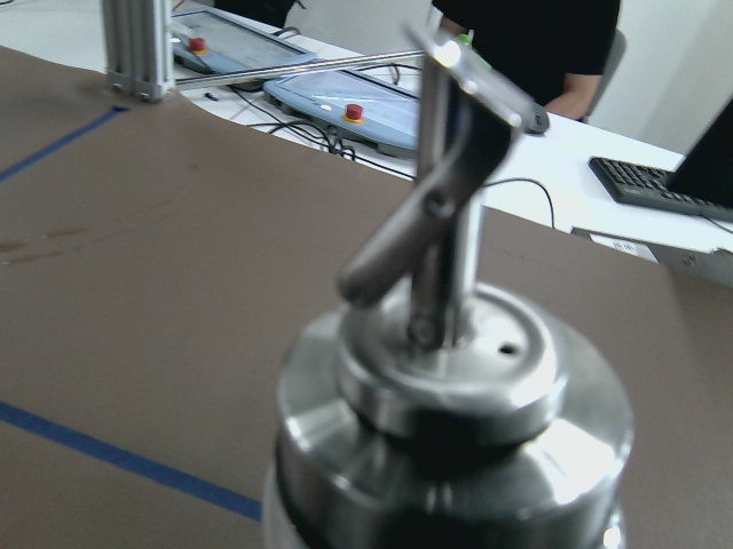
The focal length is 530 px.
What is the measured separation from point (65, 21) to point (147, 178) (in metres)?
0.716

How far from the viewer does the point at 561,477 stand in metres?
0.115

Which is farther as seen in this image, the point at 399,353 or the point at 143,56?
the point at 143,56

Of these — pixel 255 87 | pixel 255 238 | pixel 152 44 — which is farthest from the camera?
pixel 255 87

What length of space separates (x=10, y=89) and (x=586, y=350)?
633 mm

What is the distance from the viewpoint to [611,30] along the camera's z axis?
4.408ft

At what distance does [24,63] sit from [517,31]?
1.193 metres

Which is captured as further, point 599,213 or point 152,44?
point 599,213

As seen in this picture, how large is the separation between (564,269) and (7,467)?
1.542 ft

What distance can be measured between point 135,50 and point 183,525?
19.00 inches

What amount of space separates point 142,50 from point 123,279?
0.294 meters

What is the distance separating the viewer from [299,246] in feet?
1.516

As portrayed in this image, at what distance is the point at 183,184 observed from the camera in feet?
1.611

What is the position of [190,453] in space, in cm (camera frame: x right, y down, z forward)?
(-9.9, 10.2, 29.7)

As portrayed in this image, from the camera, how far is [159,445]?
0.297m

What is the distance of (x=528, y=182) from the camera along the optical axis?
88.2cm

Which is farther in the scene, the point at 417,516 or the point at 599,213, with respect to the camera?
the point at 599,213

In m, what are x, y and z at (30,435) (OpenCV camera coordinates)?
(-0.182, 0.088, 0.284)

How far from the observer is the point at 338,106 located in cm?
87.5

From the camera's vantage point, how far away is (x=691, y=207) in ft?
3.056

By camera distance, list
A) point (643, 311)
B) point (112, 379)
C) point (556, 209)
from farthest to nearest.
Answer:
point (556, 209)
point (643, 311)
point (112, 379)

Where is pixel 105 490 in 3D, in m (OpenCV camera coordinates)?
(-0.135, 0.112, 0.272)

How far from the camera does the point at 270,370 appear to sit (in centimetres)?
35.3
